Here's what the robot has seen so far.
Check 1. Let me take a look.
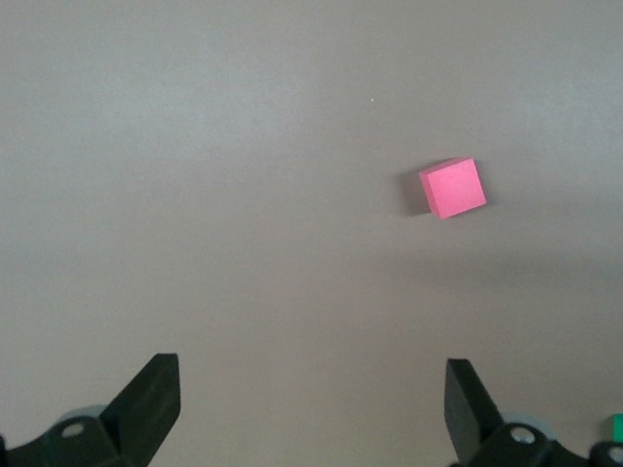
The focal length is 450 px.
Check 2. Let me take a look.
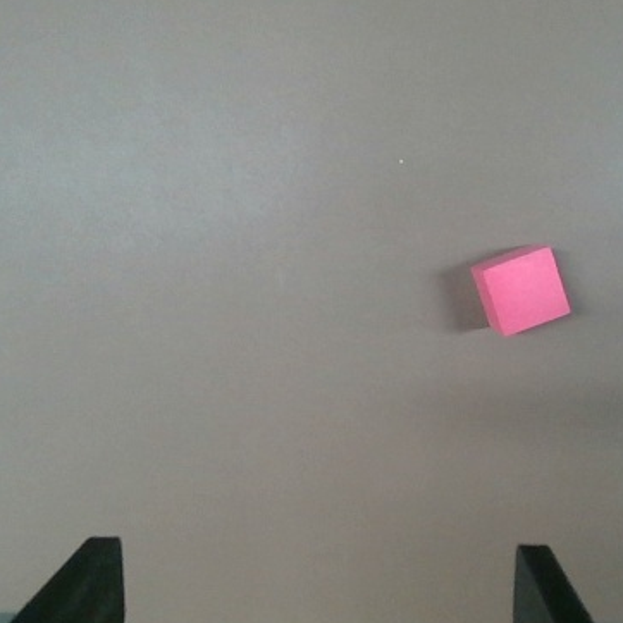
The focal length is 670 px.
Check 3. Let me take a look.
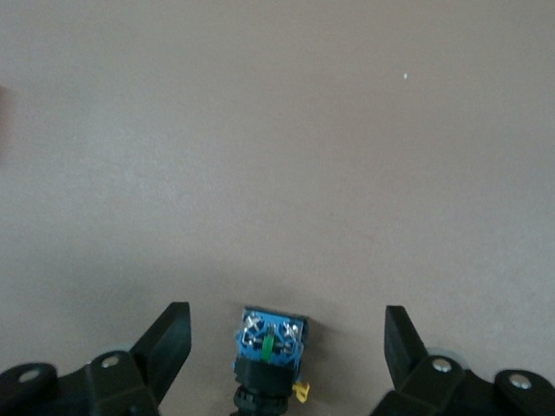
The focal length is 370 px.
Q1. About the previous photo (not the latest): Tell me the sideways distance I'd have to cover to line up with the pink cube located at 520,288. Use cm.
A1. Around 14.1 cm right.

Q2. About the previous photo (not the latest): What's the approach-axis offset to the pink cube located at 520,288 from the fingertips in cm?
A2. 39.5 cm ahead.

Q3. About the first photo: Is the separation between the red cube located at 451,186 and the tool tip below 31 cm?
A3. No.

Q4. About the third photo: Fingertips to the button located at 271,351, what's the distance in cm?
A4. About 3.2 cm from the button located at 271,351.

